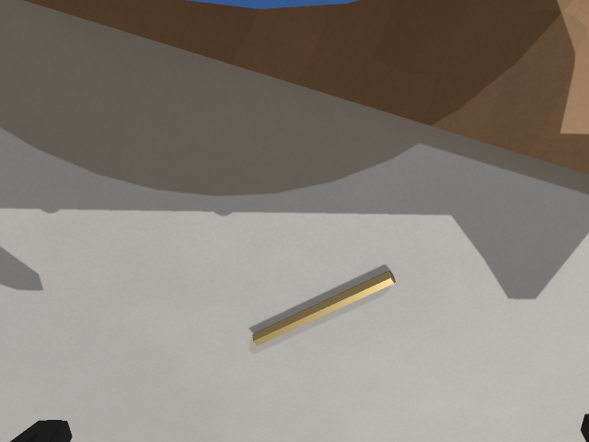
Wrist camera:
The point at 275,25 is at a depth of 10 centimetres.
The point at 530,39 lies at a distance from the point at 410,439 of about 11 centimetres.
Of the point at 410,439 and the point at 530,39, the camera is closer to the point at 530,39.
The estimated depth of the point at 164,169 from the camera is 12 centimetres.
The point at 509,255 has a depth from the camera of 13 centimetres.
